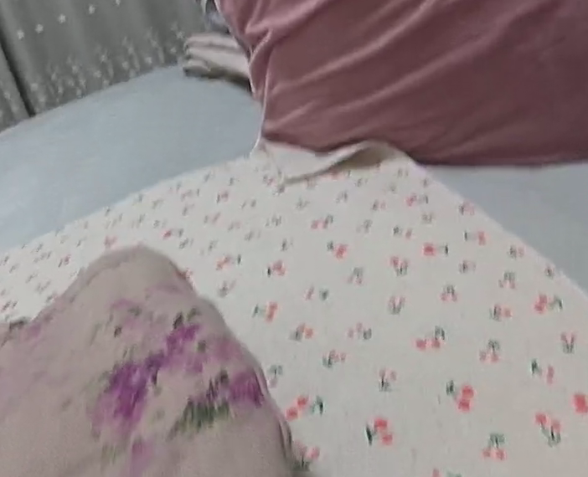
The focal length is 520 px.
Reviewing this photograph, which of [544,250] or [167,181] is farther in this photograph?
[167,181]

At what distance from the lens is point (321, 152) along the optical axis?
46.5cm

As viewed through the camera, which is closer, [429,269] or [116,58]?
[429,269]

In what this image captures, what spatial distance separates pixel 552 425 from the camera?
196 millimetres

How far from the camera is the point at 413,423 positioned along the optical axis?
0.693ft

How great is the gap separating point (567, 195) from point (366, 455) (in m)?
0.287

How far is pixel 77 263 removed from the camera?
1.335 feet

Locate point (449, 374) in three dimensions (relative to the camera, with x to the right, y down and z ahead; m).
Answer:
(0.076, 0.061, 0.233)

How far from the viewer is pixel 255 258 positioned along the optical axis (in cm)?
35.4

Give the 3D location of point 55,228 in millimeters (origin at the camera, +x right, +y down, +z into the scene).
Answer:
(-243, -19, 492)

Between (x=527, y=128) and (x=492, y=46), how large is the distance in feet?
0.248

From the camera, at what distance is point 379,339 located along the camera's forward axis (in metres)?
0.264

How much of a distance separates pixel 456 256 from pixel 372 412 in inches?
5.38

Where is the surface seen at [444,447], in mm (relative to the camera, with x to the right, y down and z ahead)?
(66, 84, 197)

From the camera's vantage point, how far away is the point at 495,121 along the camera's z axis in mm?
407

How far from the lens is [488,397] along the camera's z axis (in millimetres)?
217

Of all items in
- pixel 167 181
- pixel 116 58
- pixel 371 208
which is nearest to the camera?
pixel 371 208

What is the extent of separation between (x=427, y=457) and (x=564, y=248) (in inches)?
7.64

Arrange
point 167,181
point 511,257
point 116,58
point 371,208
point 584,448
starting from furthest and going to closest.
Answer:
point 116,58 → point 167,181 → point 371,208 → point 511,257 → point 584,448

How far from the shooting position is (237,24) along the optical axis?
42.0cm

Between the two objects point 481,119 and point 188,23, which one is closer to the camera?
point 481,119

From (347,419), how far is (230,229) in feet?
0.694

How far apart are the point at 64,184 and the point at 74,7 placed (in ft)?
5.290
